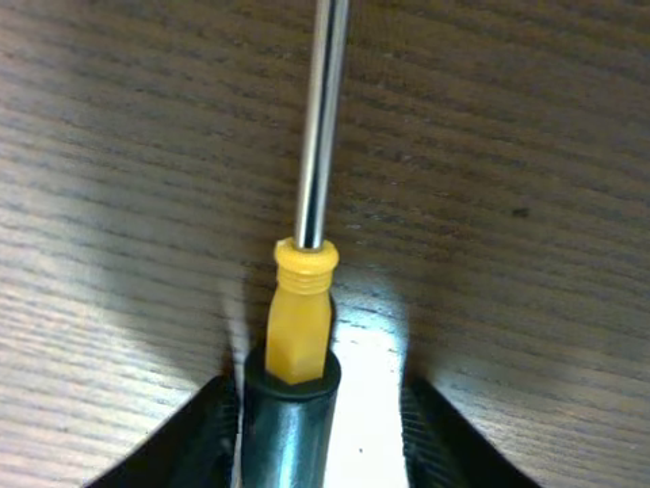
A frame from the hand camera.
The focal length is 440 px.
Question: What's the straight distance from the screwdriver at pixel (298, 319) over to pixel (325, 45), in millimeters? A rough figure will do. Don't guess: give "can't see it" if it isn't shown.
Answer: It's about 43 mm.

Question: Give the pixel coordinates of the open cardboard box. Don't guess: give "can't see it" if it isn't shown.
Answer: can't see it

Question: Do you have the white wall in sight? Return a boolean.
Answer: False

